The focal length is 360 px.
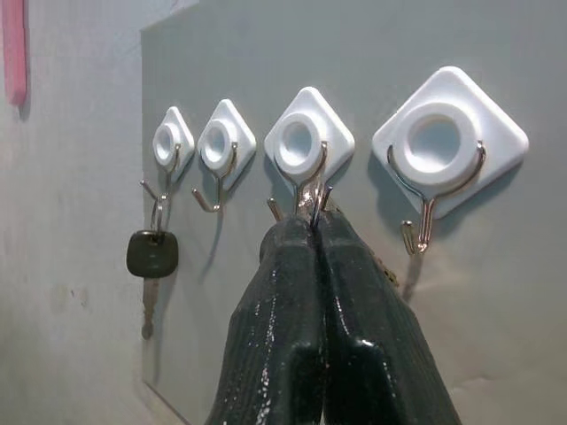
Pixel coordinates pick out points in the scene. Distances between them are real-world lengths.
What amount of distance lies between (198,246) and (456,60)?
17.0 cm

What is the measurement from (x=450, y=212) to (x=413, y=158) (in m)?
0.02

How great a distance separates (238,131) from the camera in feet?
0.62

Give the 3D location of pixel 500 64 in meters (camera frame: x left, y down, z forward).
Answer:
(-0.066, -0.044, 0.110)

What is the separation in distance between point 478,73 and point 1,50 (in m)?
0.62

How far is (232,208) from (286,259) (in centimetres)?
13.3

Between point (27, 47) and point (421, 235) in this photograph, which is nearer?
point (421, 235)

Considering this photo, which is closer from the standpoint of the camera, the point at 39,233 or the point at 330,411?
the point at 330,411

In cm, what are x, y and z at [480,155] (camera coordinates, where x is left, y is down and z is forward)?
(-6.1, -1.6, 11.2)

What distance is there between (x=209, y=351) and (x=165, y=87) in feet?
0.58

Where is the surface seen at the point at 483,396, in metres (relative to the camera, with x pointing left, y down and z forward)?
(-0.064, 0.061, 0.116)

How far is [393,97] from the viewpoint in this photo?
0.435 ft

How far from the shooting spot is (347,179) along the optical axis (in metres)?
0.15

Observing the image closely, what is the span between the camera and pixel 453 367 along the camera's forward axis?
0.401 ft

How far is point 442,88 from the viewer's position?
118 millimetres

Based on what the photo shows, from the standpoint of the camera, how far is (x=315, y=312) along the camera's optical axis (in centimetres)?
6.2

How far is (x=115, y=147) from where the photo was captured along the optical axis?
315mm

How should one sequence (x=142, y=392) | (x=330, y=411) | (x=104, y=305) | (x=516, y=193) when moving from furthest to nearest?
(x=104, y=305) > (x=142, y=392) > (x=516, y=193) > (x=330, y=411)

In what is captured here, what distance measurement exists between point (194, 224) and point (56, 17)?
33.0cm

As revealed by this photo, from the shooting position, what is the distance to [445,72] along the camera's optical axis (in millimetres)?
117

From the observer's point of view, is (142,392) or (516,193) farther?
(142,392)

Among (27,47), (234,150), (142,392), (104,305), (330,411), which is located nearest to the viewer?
(330,411)

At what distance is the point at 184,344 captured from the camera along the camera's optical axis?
0.24 m
